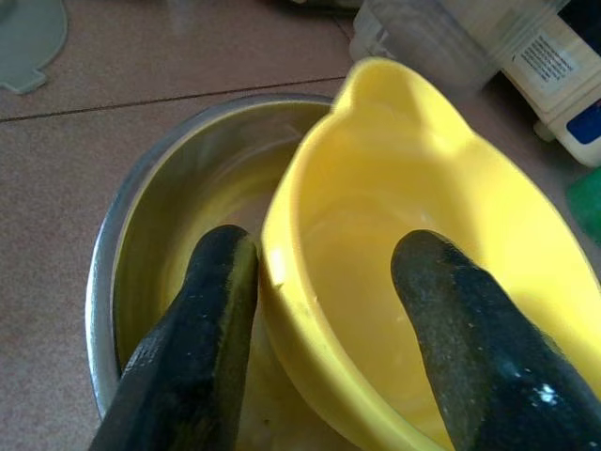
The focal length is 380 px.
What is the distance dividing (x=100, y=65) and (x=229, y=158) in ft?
0.242

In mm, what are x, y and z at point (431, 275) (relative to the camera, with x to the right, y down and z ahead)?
(28, 11, 82)

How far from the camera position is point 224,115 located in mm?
149

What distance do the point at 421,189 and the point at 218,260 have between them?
0.106 metres

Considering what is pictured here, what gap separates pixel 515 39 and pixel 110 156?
8.20 inches

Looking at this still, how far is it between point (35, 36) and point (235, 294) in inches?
6.05

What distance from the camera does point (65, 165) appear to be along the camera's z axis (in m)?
0.137

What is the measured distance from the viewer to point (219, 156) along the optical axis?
0.151m

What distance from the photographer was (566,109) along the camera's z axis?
0.797 ft

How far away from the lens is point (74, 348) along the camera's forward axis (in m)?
0.110

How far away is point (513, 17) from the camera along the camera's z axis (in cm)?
19.0

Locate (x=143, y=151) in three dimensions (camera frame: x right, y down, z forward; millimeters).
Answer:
(-64, -30, 151)

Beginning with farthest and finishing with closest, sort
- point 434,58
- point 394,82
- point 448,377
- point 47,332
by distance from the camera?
point 434,58, point 394,82, point 47,332, point 448,377

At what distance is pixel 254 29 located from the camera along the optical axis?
219mm

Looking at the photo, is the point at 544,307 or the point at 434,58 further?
the point at 434,58

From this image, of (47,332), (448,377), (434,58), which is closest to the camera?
(448,377)

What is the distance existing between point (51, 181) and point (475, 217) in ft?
0.538

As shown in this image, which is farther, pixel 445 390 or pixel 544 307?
pixel 544 307

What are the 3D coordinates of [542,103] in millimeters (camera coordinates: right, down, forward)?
(162, -83, 253)

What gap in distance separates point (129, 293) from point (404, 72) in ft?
0.404

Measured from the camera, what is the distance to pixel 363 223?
15.7 centimetres

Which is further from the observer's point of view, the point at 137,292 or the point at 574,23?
the point at 574,23

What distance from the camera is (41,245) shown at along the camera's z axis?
4.77 inches
